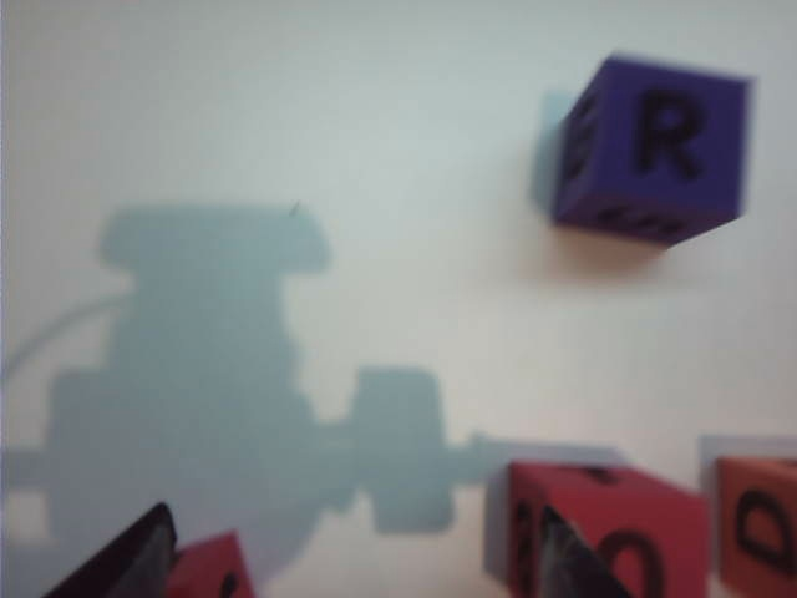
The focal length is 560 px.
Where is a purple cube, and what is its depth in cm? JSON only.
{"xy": [654, 133], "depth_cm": 18.7}
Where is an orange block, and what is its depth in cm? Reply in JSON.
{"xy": [756, 486], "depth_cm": 20.1}
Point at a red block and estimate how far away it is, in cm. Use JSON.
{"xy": [643, 523], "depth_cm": 17.2}
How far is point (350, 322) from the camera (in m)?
0.226
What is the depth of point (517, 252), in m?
0.232
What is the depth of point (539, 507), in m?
0.180
